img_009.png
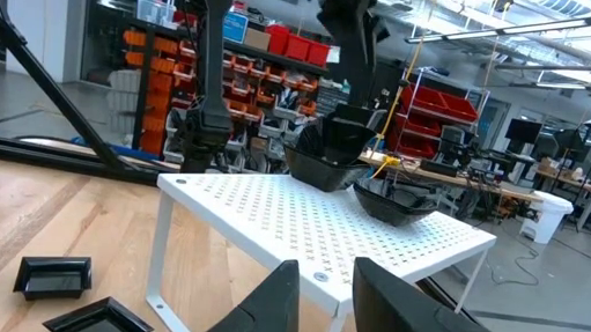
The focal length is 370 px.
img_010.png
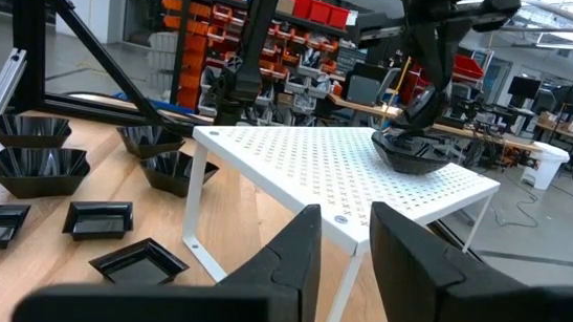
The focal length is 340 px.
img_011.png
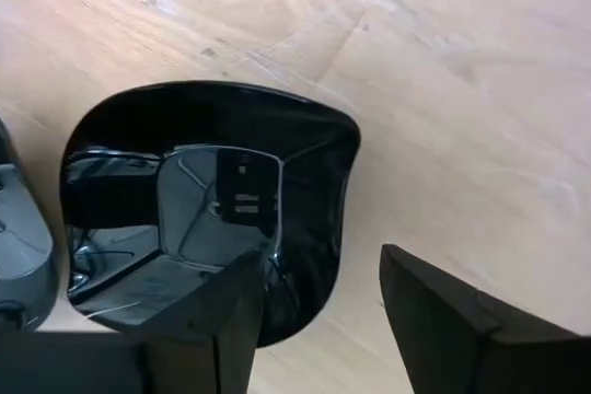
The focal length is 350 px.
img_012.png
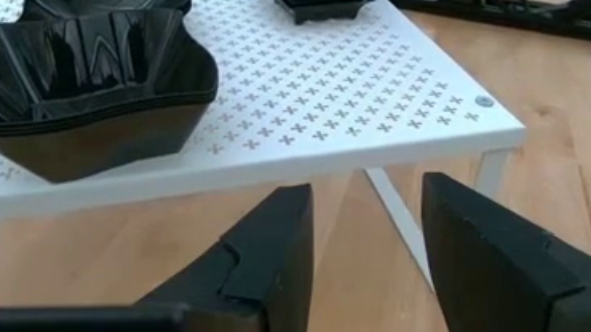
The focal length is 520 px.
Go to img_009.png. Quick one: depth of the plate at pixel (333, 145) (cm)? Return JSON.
{"value_cm": 47}
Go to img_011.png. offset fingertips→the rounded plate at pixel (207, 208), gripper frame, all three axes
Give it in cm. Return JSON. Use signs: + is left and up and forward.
{"left_cm": 3, "up_cm": 1, "forward_cm": 1}
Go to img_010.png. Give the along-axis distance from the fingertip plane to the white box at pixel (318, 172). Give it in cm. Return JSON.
{"value_cm": 19}
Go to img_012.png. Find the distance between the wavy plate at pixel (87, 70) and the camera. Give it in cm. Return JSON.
{"value_cm": 24}
